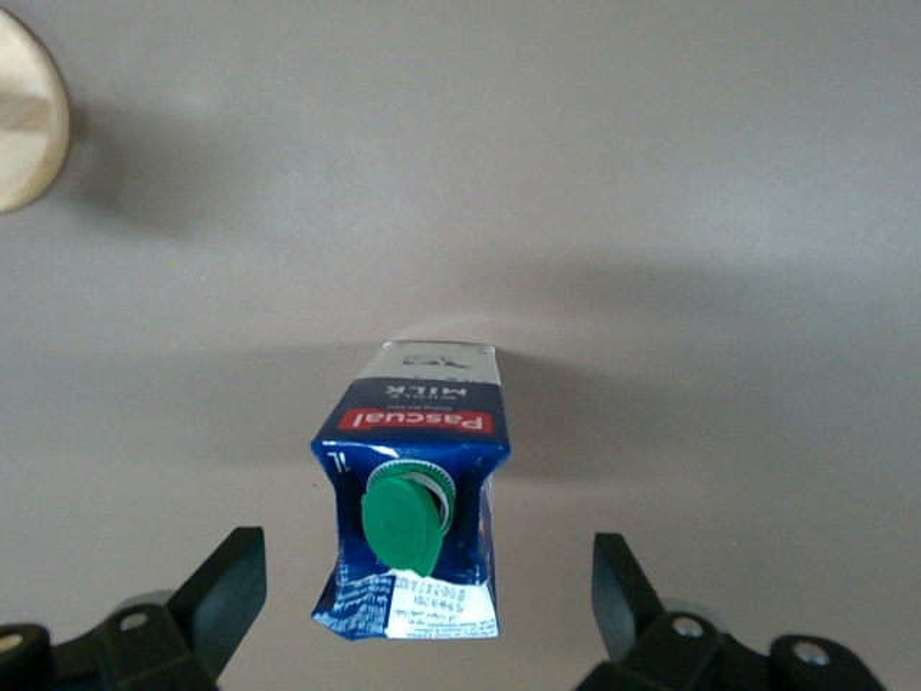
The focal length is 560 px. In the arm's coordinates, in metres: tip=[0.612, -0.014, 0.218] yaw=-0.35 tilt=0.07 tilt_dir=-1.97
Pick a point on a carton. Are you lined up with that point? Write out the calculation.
Carton: at (413, 477)
Spot straight below the gripper: (432, 540)
Gap right in the picture ≈ -0.007 m
Gap up in the picture ≈ 0.016 m
Picture right, in the arm's axes = (cos(yaw), sin(yaw)) = (cos(-0.35), sin(-0.35)) = (0.939, -0.343)
Picture up, in the arm's axes = (-sin(yaw), cos(yaw)) = (0.343, 0.939)
Move = gap right × picture right + gap up × picture up = -0.007 × (0.939, -0.343) + 0.016 × (0.343, 0.939) = (-0.001, 0.017) m
Target = tip + move = (0.612, -0.014) + (-0.001, 0.017) = (0.611, 0.003) m
Length of the move = √((-0.001)² + 0.017²) = 0.017 m
Lined up (within 0.02 m)? 0.017 < 0.02, so yes
